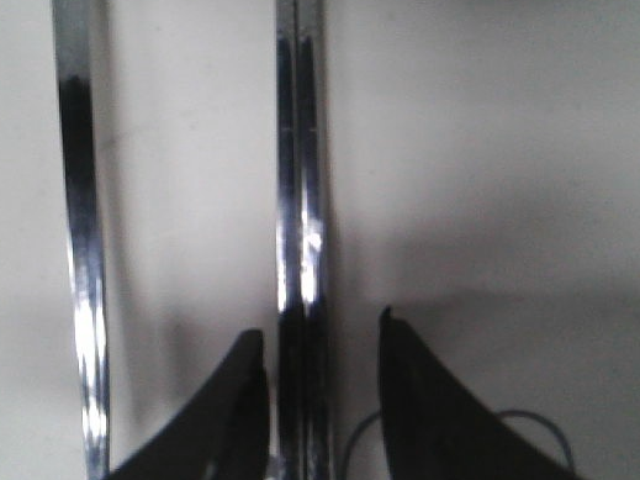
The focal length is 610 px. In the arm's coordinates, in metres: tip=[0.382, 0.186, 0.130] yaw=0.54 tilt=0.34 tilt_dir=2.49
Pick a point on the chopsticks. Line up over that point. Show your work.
Chopsticks: at (301, 169)
Where the gripper would land: (335, 354)
Offset right in the image ≈ -0.006 m
Offset up in the image ≈ 0.039 m
Image right, in the arm's axes = (cos(yaw), sin(yaw)) = (cos(0.54), sin(0.54)) = (0.858, 0.514)
Image up, in the arm's axes = (-sin(yaw), cos(yaw)) = (-0.514, 0.858)
Move = offset right * image right + offset up * image up = -0.006 * (0.858, 0.514) + 0.039 * (-0.514, 0.858) = (-0.025, 0.030) m
New position = tip + move = (0.382, 0.186) + (-0.025, 0.030) = (0.357, 0.216) m
Length of the move = sqrt((-0.025)^2 + 0.030^2) = 0.039 m
Already lined up (within 0.02 m)? 0.039 >= 0.02, so no
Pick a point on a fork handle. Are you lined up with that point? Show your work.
Fork handle: at (77, 169)
Where the gripper would land: (335, 354)
Offset right in the image ≈ -0.053 m
Offset up in the image ≈ 0.040 m
Image right, in the arm's axes = (cos(yaw), sin(yaw)) = (cos(0.54), sin(0.54)) = (0.858, 0.514)
Image up, in the arm's axes = (-sin(yaw), cos(yaw)) = (-0.514, 0.858)
Move = offset right * image right + offset up * image up = -0.053 * (0.858, 0.514) + 0.040 * (-0.514, 0.858) = (-0.066, 0.007) m
New position = tip + move = (0.382, 0.186) + (-0.066, 0.007) = (0.316, 0.193) m
Length of the move = sqrt((-0.066)^2 + 0.007^2) = 0.066 m
Lined up (within 0.02 m)? 0.066 >= 0.02, so no
